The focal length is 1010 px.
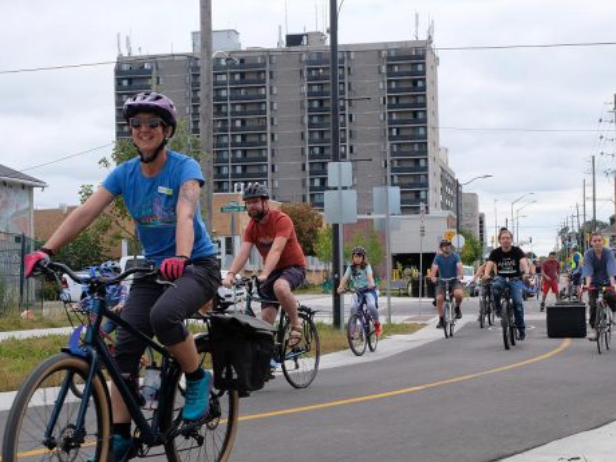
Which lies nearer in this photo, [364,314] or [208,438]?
[208,438]

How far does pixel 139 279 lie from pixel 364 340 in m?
11.0

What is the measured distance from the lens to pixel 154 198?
5429 mm

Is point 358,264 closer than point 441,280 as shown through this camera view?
Yes

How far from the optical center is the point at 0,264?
28.4 metres

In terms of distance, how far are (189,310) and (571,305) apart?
14639mm

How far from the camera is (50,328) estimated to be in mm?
21225

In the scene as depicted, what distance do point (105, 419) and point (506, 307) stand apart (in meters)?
12.3

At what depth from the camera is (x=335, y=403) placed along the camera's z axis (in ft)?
31.2

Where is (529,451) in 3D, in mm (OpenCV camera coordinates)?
(1516, 1512, 6862)

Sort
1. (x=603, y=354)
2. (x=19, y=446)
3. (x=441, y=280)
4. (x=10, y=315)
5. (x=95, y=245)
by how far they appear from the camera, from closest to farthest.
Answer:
(x=19, y=446) < (x=603, y=354) < (x=441, y=280) < (x=10, y=315) < (x=95, y=245)

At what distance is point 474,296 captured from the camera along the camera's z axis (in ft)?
164

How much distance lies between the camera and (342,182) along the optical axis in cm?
2069

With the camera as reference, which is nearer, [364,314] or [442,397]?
[442,397]

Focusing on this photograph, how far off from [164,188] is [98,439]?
1.33 meters

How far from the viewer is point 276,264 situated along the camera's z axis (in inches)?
405

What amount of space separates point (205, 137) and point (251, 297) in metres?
10.6

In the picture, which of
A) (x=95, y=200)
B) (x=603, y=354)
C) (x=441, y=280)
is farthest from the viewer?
(x=441, y=280)

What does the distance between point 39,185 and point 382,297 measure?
55.6 ft

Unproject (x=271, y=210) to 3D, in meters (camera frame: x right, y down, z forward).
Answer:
(-0.37, -0.20, 10.18)

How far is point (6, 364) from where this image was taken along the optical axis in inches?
516

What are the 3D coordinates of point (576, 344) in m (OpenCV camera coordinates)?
(4.51, 1.91, 16.86)

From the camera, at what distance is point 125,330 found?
524 centimetres
